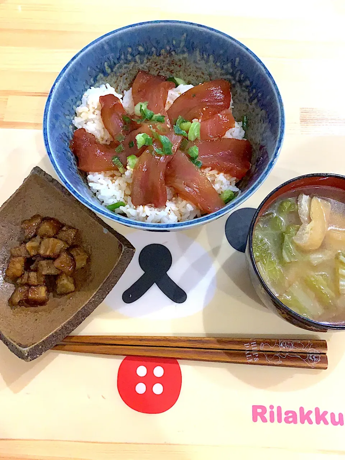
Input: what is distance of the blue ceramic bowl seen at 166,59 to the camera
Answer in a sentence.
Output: From where the picture was taken, the blue ceramic bowl seen at 166,59 is about 41.2 cm away.
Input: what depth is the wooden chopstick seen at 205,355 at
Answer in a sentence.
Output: The wooden chopstick seen at 205,355 is at a depth of 37.1 cm.
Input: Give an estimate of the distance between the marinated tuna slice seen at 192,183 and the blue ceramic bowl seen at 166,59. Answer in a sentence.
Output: The marinated tuna slice seen at 192,183 and the blue ceramic bowl seen at 166,59 are 11.1 cm apart.
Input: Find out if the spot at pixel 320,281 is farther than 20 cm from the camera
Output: Yes.
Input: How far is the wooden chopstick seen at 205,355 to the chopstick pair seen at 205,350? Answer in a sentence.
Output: A string stretched from the wooden chopstick seen at 205,355 to the chopstick pair seen at 205,350 would measure 0.4 cm.
